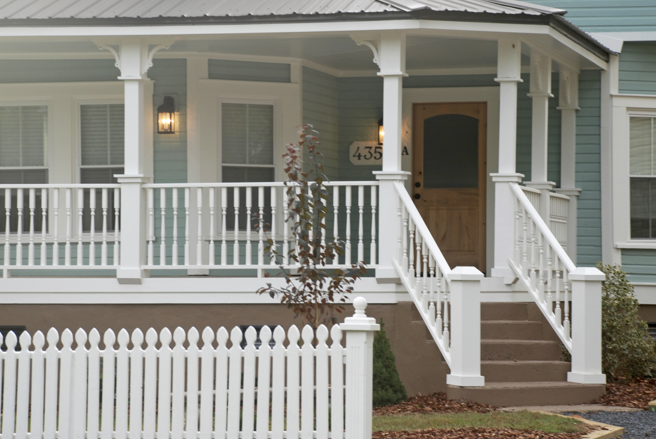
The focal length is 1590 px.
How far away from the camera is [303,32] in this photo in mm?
15028

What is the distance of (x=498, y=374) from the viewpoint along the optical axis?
1436cm

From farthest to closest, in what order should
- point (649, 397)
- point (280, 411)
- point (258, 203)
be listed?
point (258, 203) → point (649, 397) → point (280, 411)

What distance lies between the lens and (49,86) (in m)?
19.4

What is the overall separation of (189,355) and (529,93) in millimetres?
8545

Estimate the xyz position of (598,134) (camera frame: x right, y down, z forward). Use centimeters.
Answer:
(344, -109, 2021)

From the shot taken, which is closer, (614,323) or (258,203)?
(614,323)

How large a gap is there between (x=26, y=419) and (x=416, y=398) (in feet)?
17.9

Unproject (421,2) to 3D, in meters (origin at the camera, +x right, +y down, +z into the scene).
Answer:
(0.91, -2.09, 15.28)

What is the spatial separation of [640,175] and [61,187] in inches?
307

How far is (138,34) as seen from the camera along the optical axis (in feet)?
50.1

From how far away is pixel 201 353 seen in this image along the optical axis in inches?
380

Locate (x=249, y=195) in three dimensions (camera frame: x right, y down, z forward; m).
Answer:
(-0.77, -0.24, 15.52)

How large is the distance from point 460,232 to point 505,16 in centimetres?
663

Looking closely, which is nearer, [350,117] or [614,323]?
[614,323]

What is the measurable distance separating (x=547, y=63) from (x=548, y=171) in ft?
10.9

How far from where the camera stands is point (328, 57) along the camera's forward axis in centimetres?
1938

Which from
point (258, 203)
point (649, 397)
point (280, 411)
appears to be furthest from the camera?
point (258, 203)

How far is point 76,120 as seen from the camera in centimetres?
1939

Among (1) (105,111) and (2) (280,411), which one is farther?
(1) (105,111)

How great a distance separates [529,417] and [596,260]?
820 centimetres

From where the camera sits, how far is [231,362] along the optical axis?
955cm

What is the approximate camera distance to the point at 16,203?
19.8 metres
